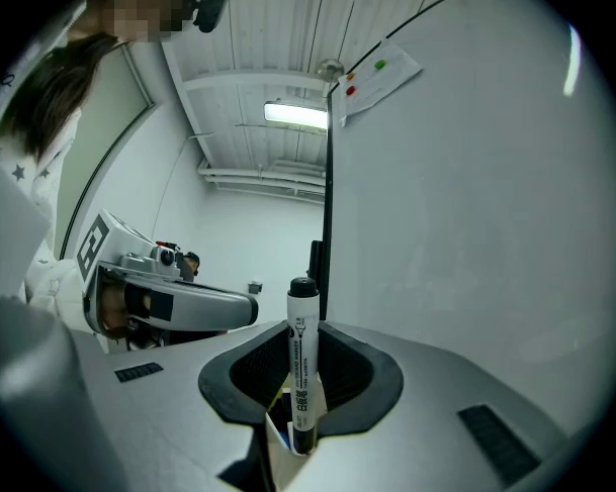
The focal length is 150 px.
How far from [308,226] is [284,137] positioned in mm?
1284

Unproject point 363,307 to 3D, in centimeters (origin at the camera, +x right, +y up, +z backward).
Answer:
(6.3, -7.0, -16.2)

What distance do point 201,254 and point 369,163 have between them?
241.9 centimetres

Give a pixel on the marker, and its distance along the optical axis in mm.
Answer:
[300, 361], 83 mm

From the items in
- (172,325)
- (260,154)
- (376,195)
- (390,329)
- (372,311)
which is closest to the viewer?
(172,325)

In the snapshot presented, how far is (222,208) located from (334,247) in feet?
7.98

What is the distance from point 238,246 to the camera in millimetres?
2071

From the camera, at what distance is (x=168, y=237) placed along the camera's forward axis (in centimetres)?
143.9

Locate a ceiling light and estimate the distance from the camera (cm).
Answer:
[297,114], 114.7 cm

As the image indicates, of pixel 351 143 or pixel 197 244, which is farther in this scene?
pixel 197 244

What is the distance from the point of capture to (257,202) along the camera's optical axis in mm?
2259

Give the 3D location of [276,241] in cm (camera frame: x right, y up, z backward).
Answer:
(-45.1, 5.8, -216.6)

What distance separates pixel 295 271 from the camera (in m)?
2.12

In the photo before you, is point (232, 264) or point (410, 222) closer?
point (410, 222)

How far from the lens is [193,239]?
6.476 feet

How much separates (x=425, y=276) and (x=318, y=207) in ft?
7.72

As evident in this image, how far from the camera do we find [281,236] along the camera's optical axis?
219.4 cm

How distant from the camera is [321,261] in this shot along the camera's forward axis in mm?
242

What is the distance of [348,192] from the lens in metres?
0.23
